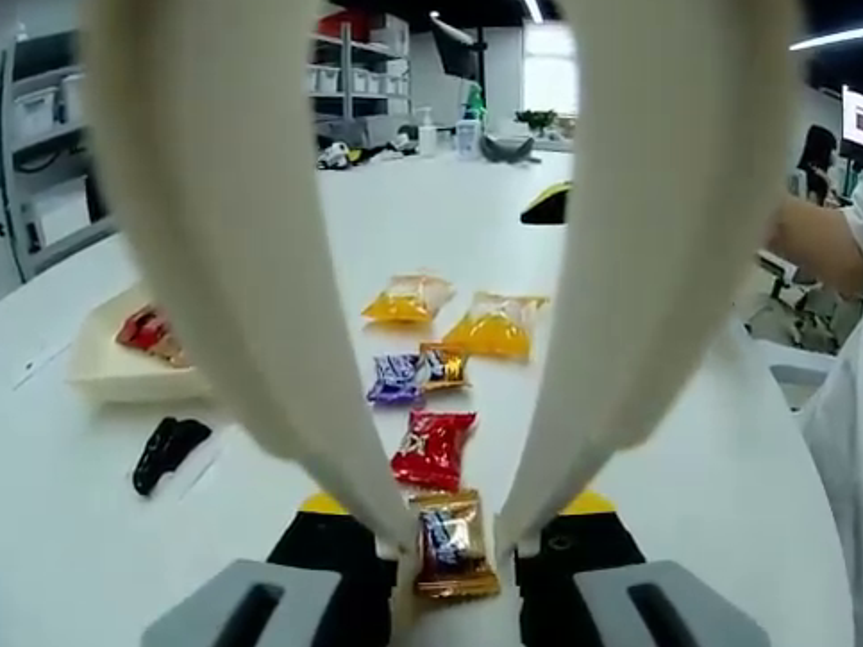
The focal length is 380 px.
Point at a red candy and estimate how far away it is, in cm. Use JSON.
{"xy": [429, 458], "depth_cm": 14.0}
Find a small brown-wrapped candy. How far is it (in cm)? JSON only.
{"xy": [456, 569], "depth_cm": 10.3}
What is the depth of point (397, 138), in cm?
145.0
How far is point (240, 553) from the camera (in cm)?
10.3
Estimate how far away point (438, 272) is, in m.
0.330
